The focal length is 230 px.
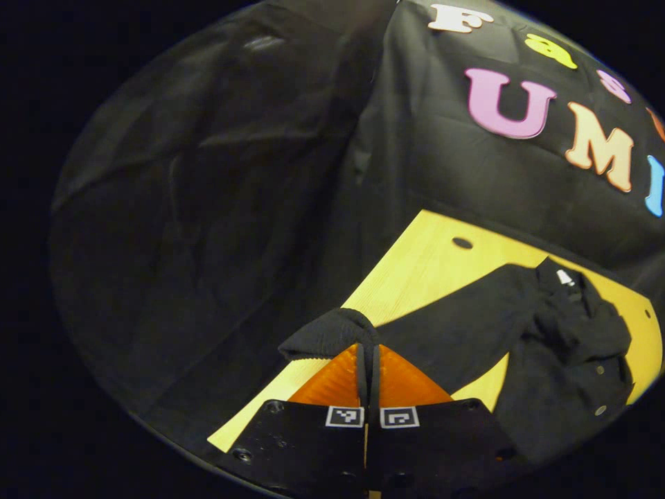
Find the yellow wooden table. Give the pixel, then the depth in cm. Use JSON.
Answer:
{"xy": [414, 270], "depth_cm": 33.3}

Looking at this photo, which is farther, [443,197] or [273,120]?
[443,197]

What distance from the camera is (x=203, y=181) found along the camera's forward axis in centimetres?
26.6

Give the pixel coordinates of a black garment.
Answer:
(566, 346)

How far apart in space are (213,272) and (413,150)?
736mm

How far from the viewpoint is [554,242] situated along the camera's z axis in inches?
18.64

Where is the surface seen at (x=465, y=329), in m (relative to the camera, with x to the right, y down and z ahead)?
(0.164, 0.117, 0.224)

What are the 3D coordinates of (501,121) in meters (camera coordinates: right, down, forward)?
(0.505, -0.478, 0.425)

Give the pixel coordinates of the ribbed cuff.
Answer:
(327, 333)

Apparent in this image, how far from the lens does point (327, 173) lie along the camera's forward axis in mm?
614

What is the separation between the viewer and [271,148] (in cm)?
36.4

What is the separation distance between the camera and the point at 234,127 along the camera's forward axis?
10.69 inches

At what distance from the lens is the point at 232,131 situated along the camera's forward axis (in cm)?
27.3

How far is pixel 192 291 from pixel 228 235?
121mm

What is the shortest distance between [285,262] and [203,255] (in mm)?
248

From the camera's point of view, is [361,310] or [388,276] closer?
[361,310]

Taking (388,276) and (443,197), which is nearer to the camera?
(388,276)

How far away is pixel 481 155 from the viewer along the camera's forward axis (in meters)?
0.53

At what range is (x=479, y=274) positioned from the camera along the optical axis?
32.3 cm

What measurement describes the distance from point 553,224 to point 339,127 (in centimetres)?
79.4
